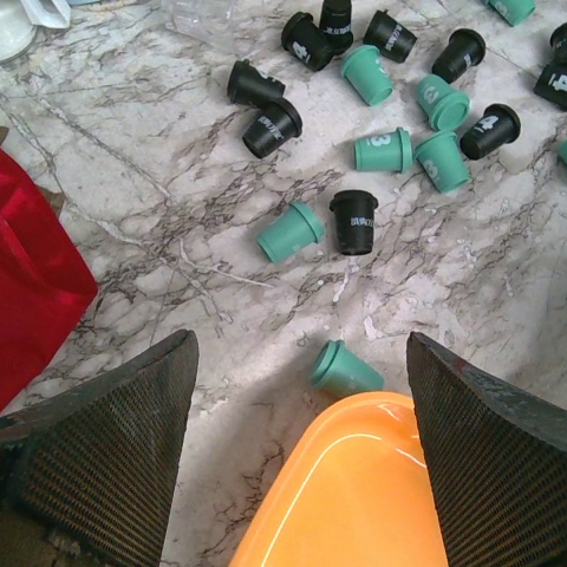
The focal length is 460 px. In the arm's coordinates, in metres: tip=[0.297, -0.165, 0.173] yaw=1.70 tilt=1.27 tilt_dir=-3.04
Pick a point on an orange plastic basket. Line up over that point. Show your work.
Orange plastic basket: at (349, 501)
Where the gripper would land: (273, 408)
Gap right in the picture ≈ 0.047 m
Gap up in the picture ≈ -0.056 m
Picture right, in the arm's axes = (cos(yaw), sin(yaw)) = (cos(1.70), sin(1.70)) = (-0.129, 0.992)
Picture up, in the arm's axes = (-sin(yaw), cos(yaw)) = (-0.992, -0.129)
Move = gap right × picture right + gap up × picture up = 0.047 × (-0.129, 0.992) + (-0.056) × (-0.992, -0.129) = (0.049, 0.054) m
Goal = tip + move = (0.297, -0.165) + (0.049, 0.054) = (0.346, -0.111) m
Distance to move = √(0.049² + 0.054²) = 0.073 m
Lined up before moving (within 0.02 m)? 0.073 ≥ 0.02, so no
